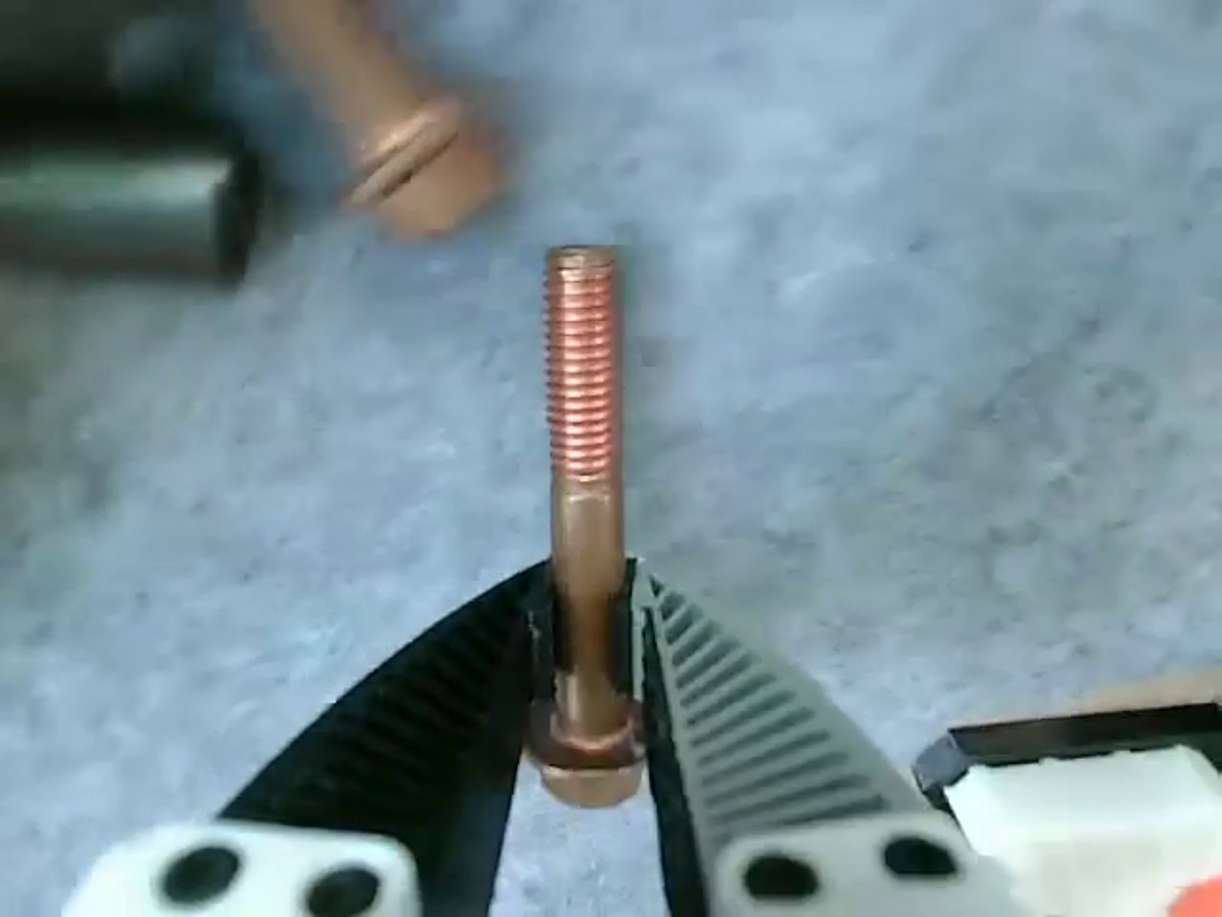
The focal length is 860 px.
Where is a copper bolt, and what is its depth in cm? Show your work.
Position in the image: (583, 734)
Edges: (562, 249), (588, 804)
Size in the image = √((588 - 562)² + (804 - 249)²) = 556 px
Physical size ≈ 7.4 cm
Distance = focal length × physical size / size in the image = 860 × 7.4 / 556 = 11.4 cm
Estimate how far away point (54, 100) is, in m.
0.08
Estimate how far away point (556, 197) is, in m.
0.10
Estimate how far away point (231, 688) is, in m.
0.14
